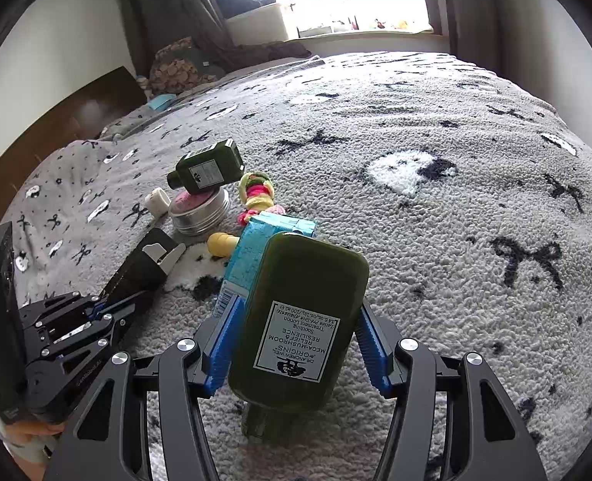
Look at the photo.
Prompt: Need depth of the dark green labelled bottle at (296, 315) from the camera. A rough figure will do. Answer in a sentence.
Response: The image puts the dark green labelled bottle at (296, 315) at a depth of 9 centimetres.

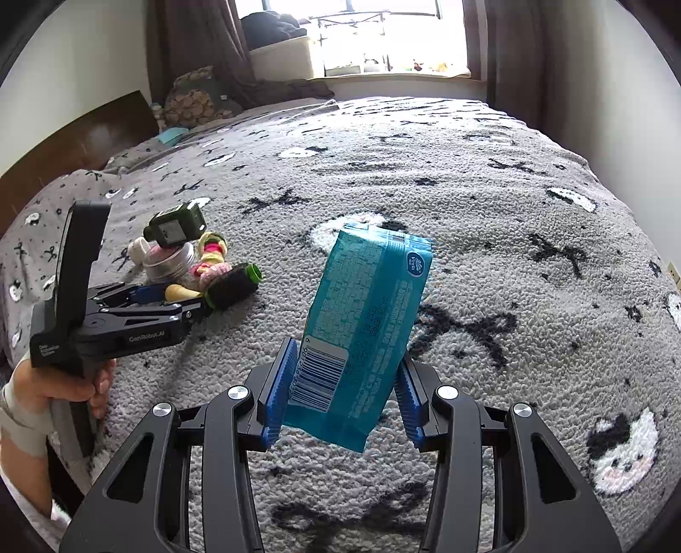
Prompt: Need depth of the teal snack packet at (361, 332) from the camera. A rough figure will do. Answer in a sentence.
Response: The image puts the teal snack packet at (361, 332) at a depth of 10 centimetres.

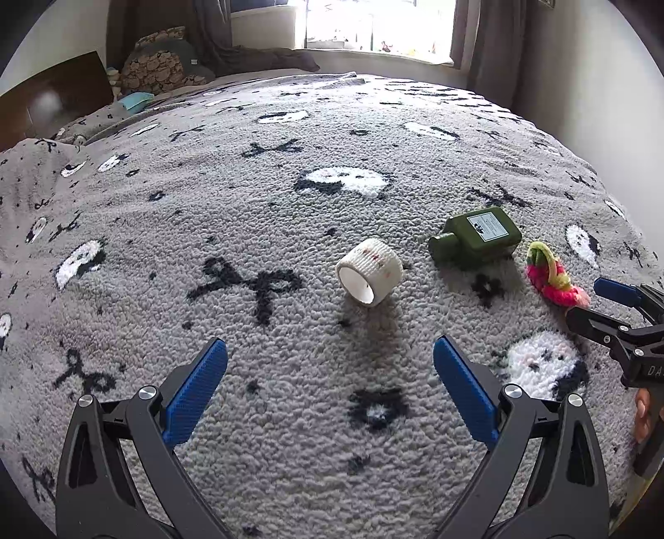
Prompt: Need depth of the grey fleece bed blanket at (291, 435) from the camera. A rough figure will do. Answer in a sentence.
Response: The image puts the grey fleece bed blanket at (291, 435) at a depth of 10 centimetres.

